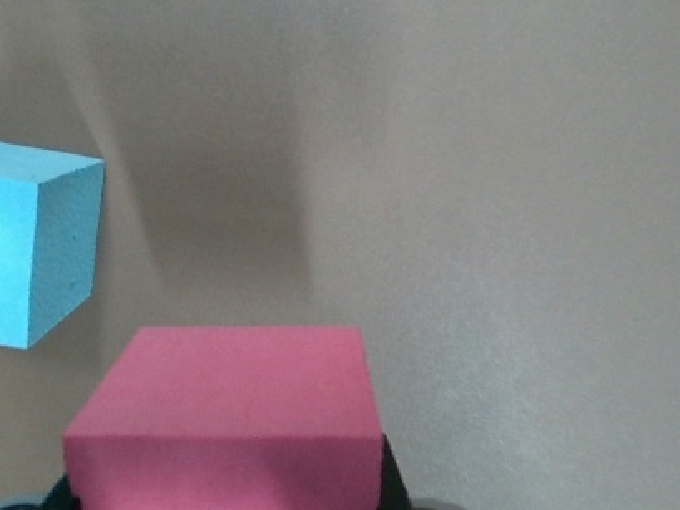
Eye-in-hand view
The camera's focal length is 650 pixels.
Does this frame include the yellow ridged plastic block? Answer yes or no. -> no
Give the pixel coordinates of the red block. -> column 221, row 475
